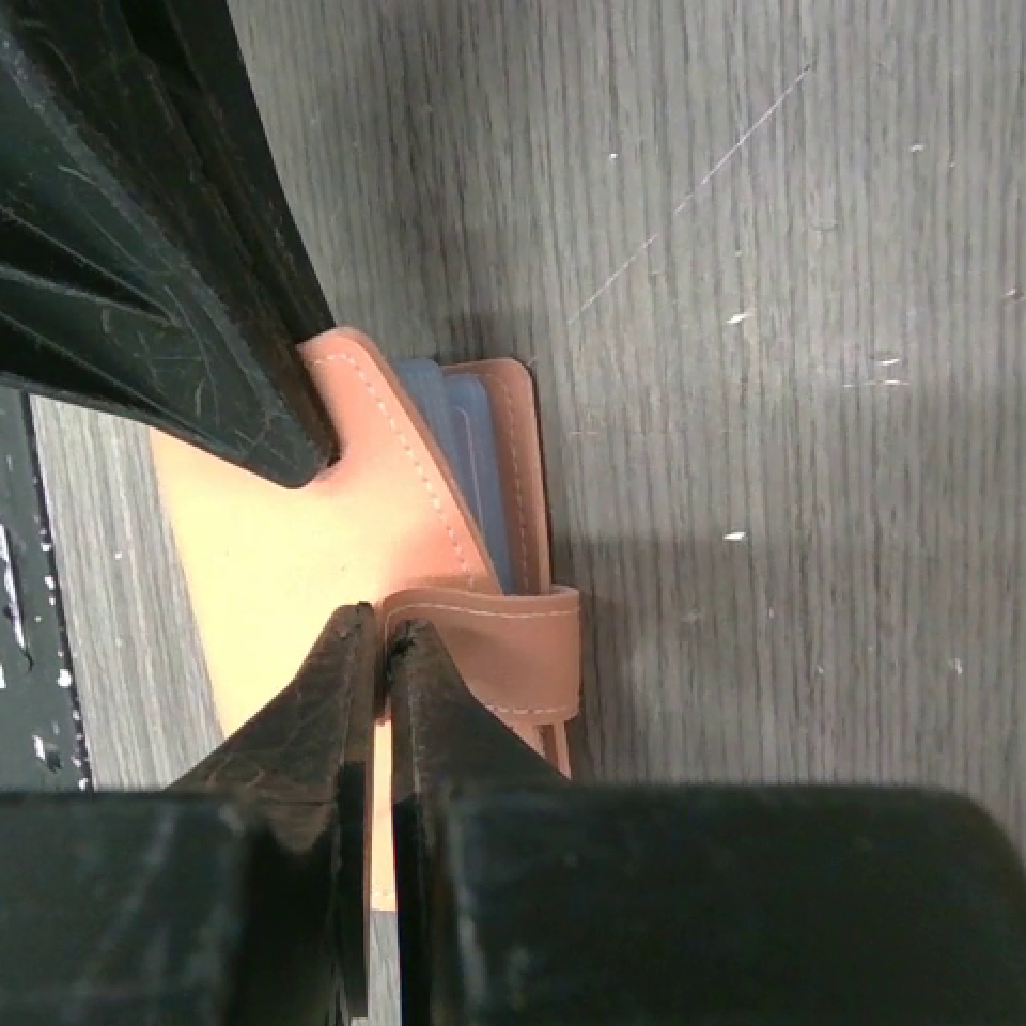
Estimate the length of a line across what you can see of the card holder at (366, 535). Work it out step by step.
True span ~ 7.0 cm
Edge pixels: (194, 606), (545, 529)
Span in pixels = sqrt((545 - 194)**2 + (606 - 529)**2) = 359 px
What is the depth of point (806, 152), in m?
0.133
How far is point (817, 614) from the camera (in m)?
0.145
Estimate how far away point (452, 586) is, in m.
0.152
